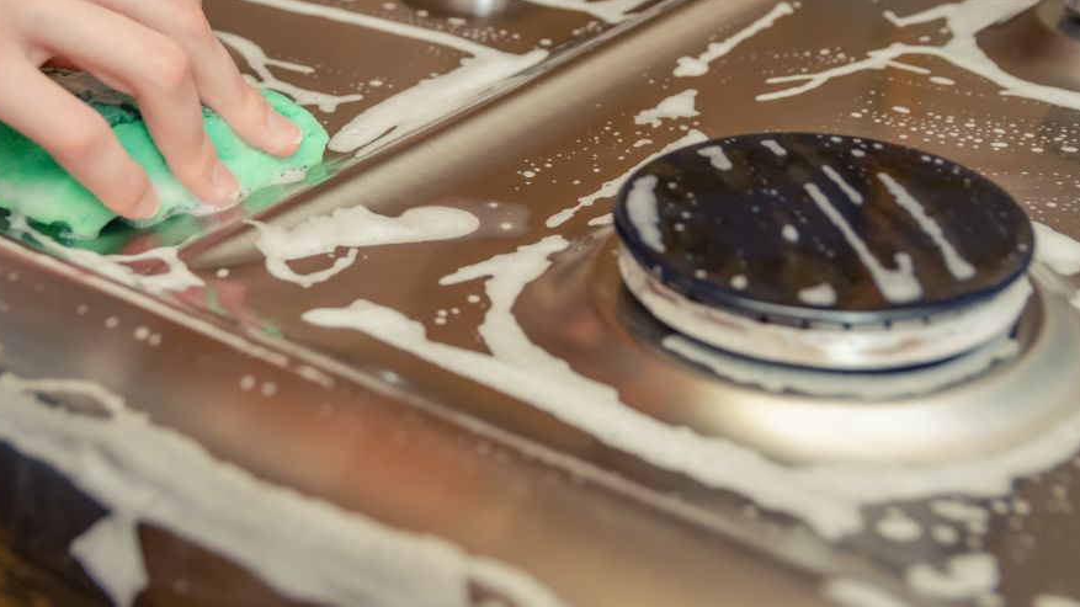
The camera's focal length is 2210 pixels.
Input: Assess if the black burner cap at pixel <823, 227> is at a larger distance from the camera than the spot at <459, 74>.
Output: no
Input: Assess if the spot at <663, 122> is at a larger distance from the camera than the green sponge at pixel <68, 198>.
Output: yes
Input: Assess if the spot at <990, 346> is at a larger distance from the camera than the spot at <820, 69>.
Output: no
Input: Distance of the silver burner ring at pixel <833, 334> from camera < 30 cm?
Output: no
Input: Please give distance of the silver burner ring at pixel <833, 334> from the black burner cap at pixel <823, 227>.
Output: 3.7 cm
